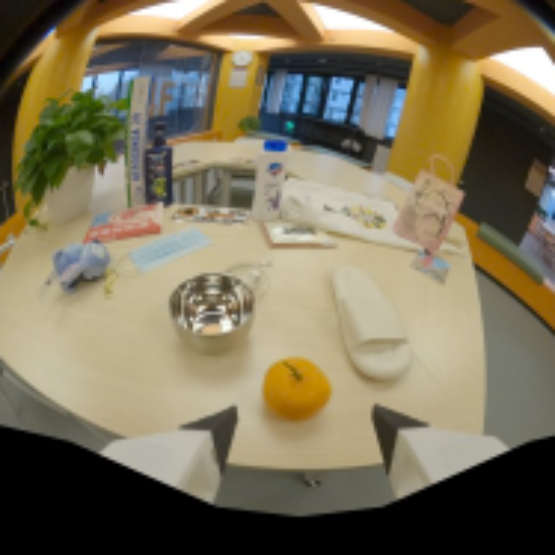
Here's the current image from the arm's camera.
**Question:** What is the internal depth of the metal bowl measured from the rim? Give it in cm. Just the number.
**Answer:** 5.3

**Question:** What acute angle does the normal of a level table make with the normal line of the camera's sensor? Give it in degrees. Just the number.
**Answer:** 52

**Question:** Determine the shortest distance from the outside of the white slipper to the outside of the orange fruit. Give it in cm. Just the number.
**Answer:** 8.1

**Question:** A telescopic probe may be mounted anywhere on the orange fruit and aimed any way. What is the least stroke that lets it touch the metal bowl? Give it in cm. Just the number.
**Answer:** 5.2

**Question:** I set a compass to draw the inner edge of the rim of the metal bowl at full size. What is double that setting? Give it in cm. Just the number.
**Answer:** 9.8

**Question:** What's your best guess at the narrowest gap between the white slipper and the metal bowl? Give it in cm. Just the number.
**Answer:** 12.9

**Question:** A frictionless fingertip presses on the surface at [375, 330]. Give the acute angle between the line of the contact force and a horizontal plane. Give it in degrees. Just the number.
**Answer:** 80

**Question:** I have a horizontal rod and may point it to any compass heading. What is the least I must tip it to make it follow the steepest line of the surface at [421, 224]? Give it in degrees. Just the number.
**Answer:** 69

